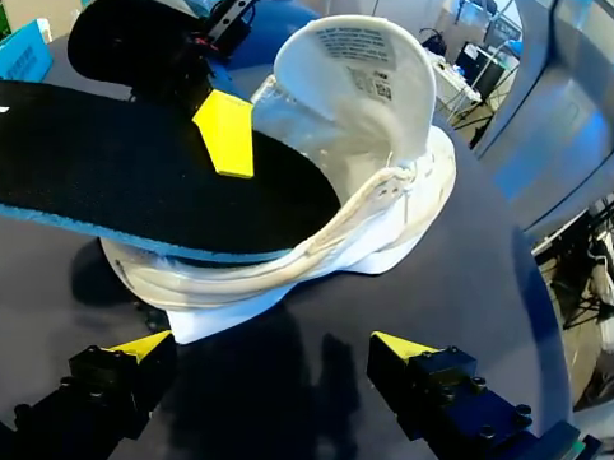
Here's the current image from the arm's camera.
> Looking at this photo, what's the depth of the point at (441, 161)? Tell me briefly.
Around 7.7 in.
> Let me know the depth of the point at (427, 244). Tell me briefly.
9.1 in or so.
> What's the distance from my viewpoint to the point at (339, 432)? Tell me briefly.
5.8 in, roughly.
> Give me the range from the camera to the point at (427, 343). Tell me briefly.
Its depth is about 7.4 in.
